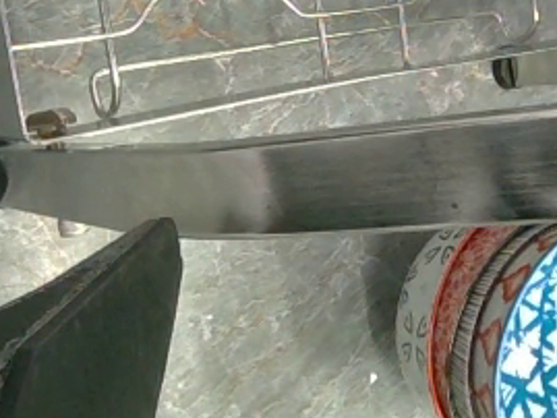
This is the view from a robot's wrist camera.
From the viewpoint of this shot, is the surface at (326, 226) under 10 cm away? No.
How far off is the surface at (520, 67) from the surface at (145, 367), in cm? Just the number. 33.0
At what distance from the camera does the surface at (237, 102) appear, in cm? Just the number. 32.8
